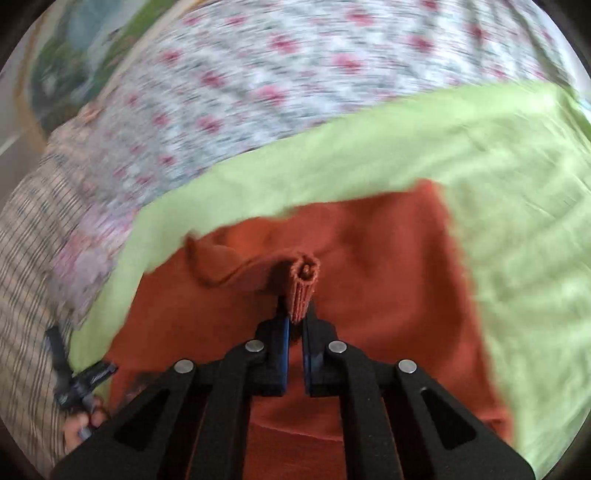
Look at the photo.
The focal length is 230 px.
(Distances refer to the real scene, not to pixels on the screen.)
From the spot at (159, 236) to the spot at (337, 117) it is 0.433 m.
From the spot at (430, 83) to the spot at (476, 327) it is 0.366 m.
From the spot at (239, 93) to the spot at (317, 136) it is 0.161 m.
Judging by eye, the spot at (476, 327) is 0.100 m from the camera.
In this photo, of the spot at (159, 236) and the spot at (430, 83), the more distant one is the spot at (159, 236).
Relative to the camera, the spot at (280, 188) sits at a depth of 0.326 m.
